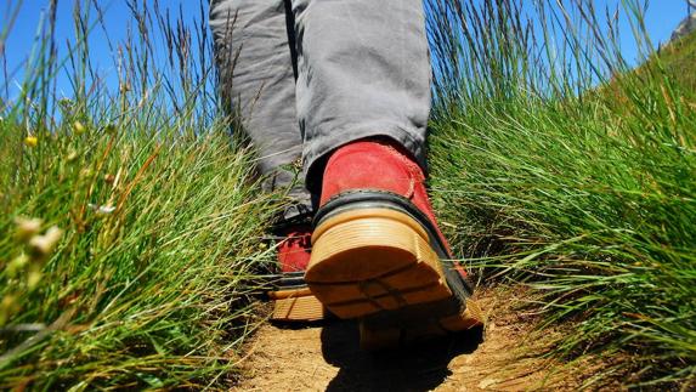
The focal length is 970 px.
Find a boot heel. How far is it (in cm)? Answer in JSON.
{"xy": [373, 263], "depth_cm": 60.2}
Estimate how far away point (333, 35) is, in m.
0.71
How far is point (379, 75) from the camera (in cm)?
71.2
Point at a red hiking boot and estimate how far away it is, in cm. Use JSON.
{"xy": [385, 250], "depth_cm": 59.3}
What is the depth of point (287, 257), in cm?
86.4
